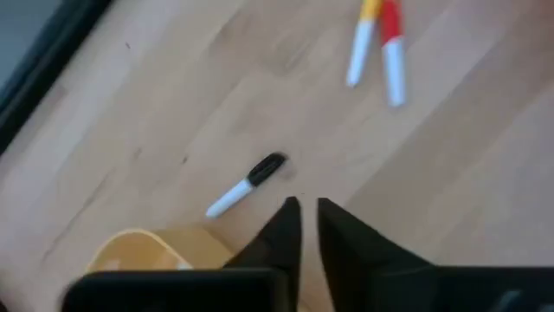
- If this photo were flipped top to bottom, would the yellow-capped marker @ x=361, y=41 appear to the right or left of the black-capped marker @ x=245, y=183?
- right
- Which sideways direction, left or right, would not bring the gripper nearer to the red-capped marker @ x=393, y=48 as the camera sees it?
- left
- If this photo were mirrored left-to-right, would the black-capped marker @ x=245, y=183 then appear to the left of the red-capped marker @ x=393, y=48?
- no
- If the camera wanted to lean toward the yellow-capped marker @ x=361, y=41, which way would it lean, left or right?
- right
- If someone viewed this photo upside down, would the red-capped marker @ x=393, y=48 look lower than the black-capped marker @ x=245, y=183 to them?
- yes
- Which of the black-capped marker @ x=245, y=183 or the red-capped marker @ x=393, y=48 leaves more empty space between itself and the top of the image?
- the black-capped marker
